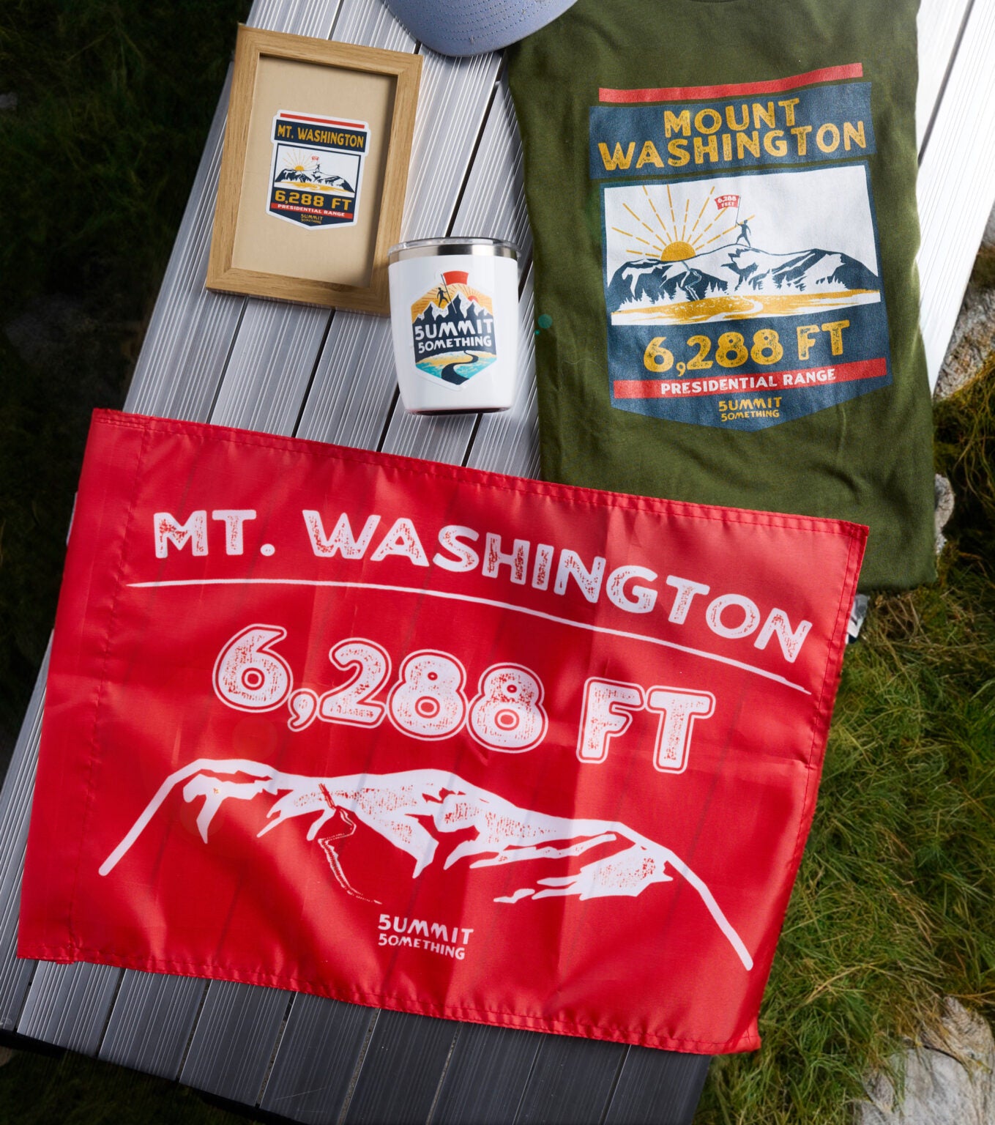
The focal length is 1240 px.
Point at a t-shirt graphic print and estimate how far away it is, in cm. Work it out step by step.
Location: (741, 249)
Opposite edges: (734, 87), (747, 428)
Apparent span = √((747 - 734)² + (428 - 87)²) = 341 px
True span ≈ 22.8 cm
Distance from the camera = focal length × true span / apparent span = 1240 × 22.8 / 341 = 82.9 cm
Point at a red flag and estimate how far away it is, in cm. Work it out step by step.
Location: (430, 736)
Opposite edges: (52, 688), (814, 783)
Apparent span = √((814 - 52)² + (783 - 688)²) = 768 px
True span ≈ 51.2 cm
Distance from the camera = focal length × true span / apparent span = 1240 × 51.2 / 768 = 82.7 cm
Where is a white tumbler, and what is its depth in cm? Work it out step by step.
Location: (455, 324)
Opposite edges: (451, 239), (460, 409)
Apparent span = √((460 - 451)² + (409 - 239)²) = 170 px
True span ≈ 10.8 cm
Distance from the camera = focal length × true span / apparent span = 1240 × 10.8 / 170 = 78.8 cm
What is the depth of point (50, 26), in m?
1.071
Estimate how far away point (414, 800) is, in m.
0.823
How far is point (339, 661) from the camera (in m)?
0.828
